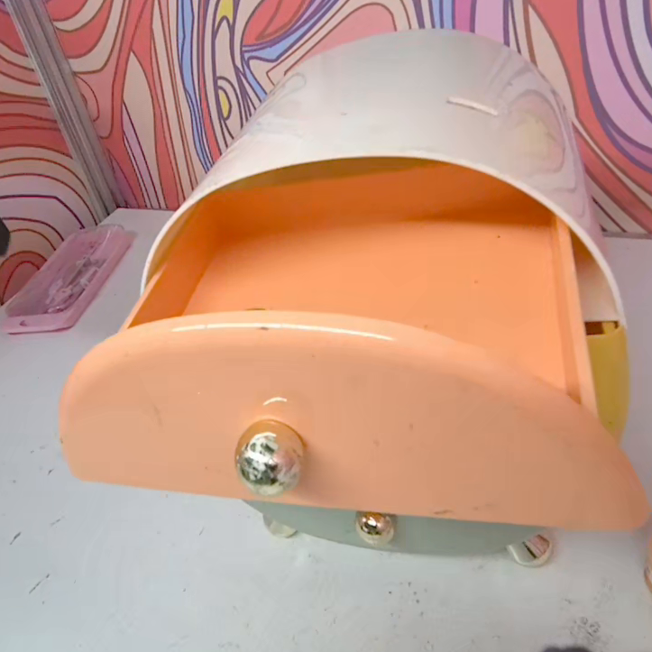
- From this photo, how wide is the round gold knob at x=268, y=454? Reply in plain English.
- The round gold knob at x=268, y=454 is approximately 0.8 in in width.
